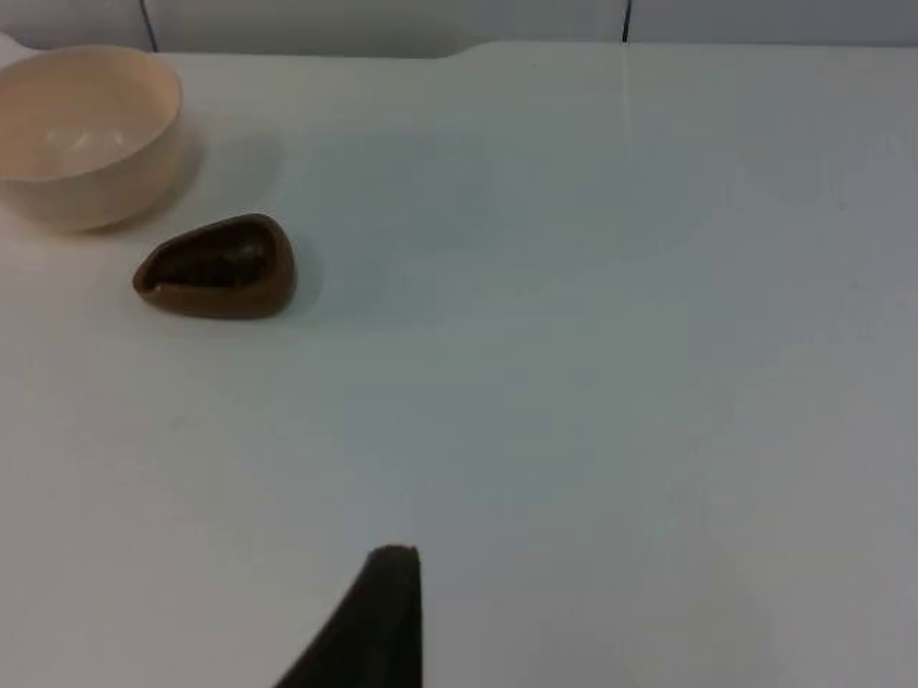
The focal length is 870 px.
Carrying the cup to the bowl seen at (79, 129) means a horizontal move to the left in the frame.
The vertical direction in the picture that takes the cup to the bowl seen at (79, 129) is up.
